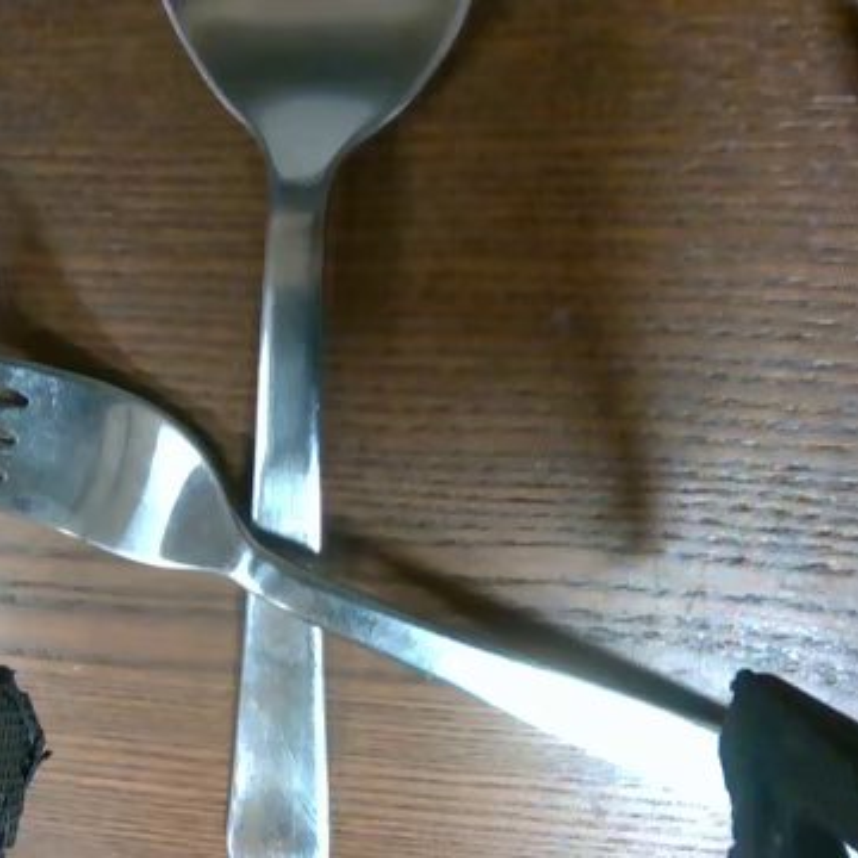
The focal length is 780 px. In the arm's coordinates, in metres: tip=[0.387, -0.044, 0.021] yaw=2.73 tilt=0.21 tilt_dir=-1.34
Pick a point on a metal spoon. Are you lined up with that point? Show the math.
Metal spoon: pixel (318, 67)
Where the gripper would land: (396, 594)
Gap right in the image ≈ -0.010 m
Gap up in the image ≈ 0.078 m
Image right, in the arm's axes = (cos(yaw), sin(yaw)) = (cos(2.73), sin(2.73)) = (-0.916, 0.400)
Image up, in the arm's axes = (-sin(yaw), cos(yaw)) = (-0.400, -0.916)
Move = gap right · image right + gap up · image up = -0.010 · (-0.916, 0.400) + 0.078 · (-0.400, -0.916) = (-0.022, -0.075) m
Target = tip + move = (0.387, -0.044) + (-0.022, -0.075) = (0.365, -0.119) m
Distance to move = √((-0.022)² + (-0.075)²) = 0.078 m
Lined up (within 0.02 m)? 0.078 ≥ 0.02, so no
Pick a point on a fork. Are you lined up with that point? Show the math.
Fork: pixel (22, 439)
Where the gripper would land: (396, 594)
Gap right in the image ≈ -0.060 m
Gap up in the image ≈ 0.024 m
Image right, in the arm's axes = (cos(yaw), sin(yaw)) = (cos(2.73), sin(2.73)) = (-0.916, 0.400)
Image up, in the arm's axes = (-sin(yaw), cos(yaw)) = (-0.400, -0.916)
Move = gap right · image right + gap up · image up = -0.060 · (-0.916, 0.400) + 0.024 · (-0.400, -0.916) = (0.045, -0.046) m
Target = tip + move = (0.387, -0.044) + (0.045, -0.046) = (0.432, -0.090) m
Distance to move = √(0.045² + (-0.046)²) = 0.064 m
Lined up (within 0.02 m)? 0.064 ≥ 0.02, so no
